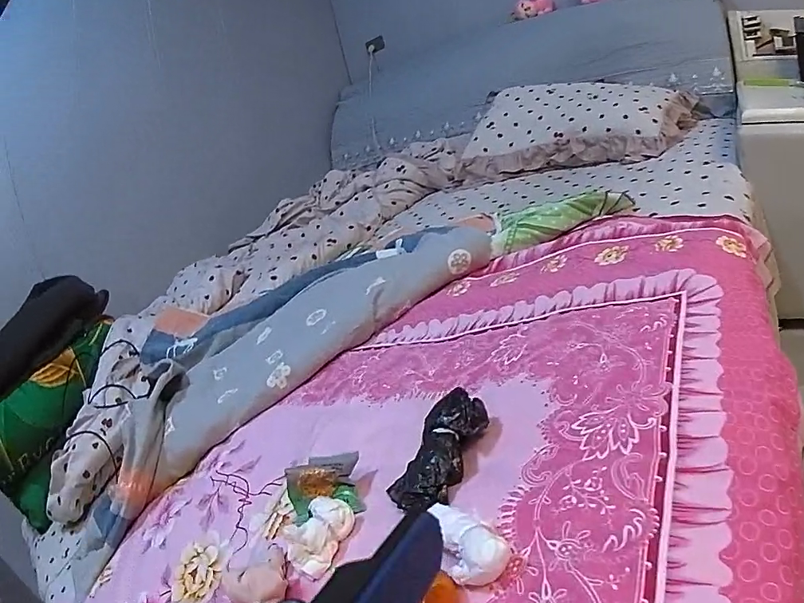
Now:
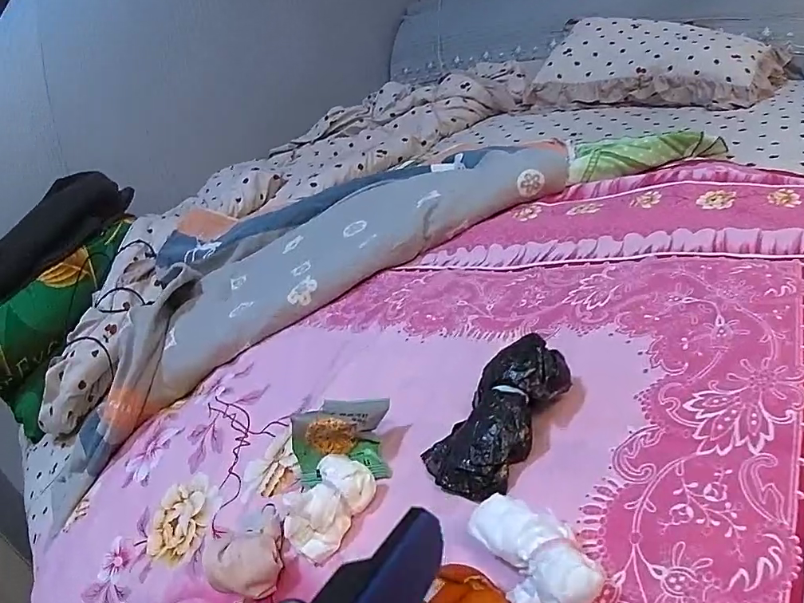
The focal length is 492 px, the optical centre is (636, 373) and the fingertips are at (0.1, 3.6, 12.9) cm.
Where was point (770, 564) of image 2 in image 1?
[633, 529]
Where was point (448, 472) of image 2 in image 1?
[405, 497]
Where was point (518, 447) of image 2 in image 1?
[453, 471]
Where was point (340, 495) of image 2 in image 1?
[328, 525]
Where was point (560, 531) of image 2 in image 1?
[480, 522]
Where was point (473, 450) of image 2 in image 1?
[420, 477]
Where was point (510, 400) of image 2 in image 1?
[444, 438]
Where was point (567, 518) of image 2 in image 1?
[489, 516]
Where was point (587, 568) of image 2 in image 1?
[496, 541]
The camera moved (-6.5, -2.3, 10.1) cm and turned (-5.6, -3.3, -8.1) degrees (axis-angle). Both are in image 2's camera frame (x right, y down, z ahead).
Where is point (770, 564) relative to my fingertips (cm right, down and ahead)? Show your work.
Match in image 1: (633, 529)
Lens distortion: too large to triangulate
Depth ~ 23.3 cm
Right of the camera ~ 6.9 cm
Down from the camera ~ 9.8 cm
From the fingertips = (right, down, depth) - fingertips = (6.9, 9.8, 23.3) - (0.1, 3.6, 12.9) = (6.8, 6.2, 10.4) cm
Would closing now pinch that exact spot? no
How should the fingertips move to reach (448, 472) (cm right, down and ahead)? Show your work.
Match in image 1: (405, 497)
Lens distortion: too large to triangulate
Depth ~ 30.3 cm
Right of the camera ~ -12.4 cm
Down from the camera ~ 6.5 cm
From the fingertips = (right, down, depth) - fingertips = (-12.4, 6.5, 30.3) - (0.1, 3.6, 12.9) = (-12.5, 2.9, 17.4) cm
Would closing now pinch that exact spot? no
